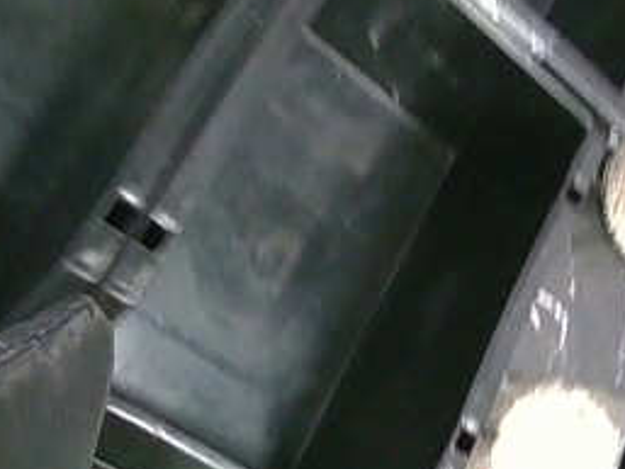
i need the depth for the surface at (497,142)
35.1cm
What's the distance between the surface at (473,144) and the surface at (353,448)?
12.5cm
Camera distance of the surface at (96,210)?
23.6cm
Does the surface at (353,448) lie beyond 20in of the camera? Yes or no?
no
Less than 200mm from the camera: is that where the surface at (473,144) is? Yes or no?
no
